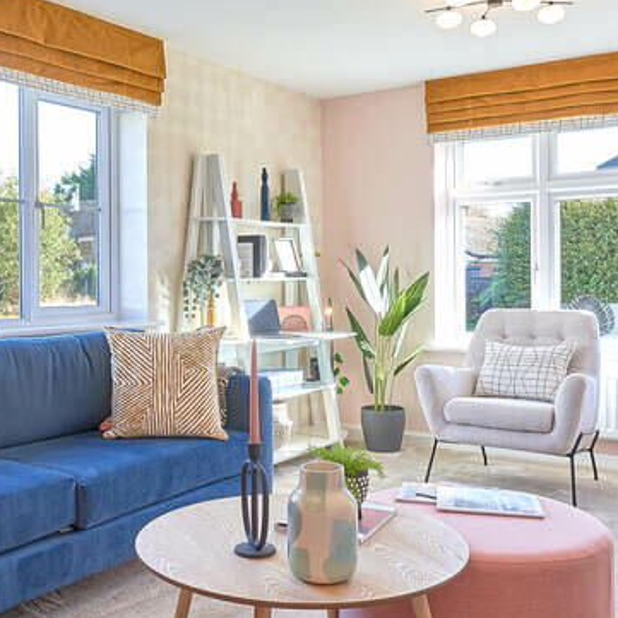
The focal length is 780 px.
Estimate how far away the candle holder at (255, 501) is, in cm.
192.9
